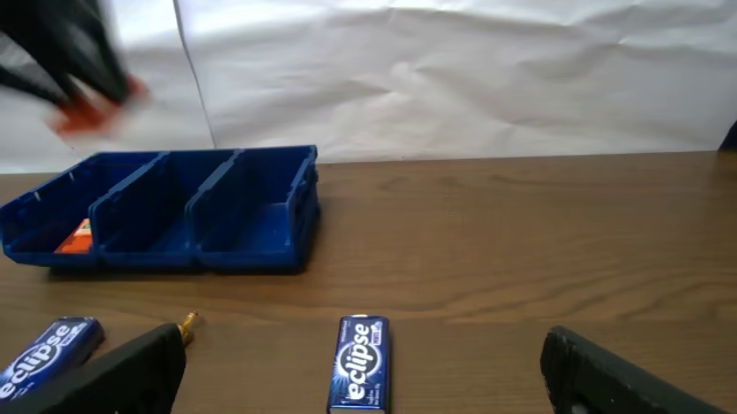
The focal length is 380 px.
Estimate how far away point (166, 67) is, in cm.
55.0
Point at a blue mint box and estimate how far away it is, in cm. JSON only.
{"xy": [359, 385], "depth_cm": 24.5}
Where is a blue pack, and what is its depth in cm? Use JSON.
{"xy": [62, 349], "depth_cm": 28.6}
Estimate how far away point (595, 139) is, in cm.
56.9
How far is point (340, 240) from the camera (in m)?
0.43
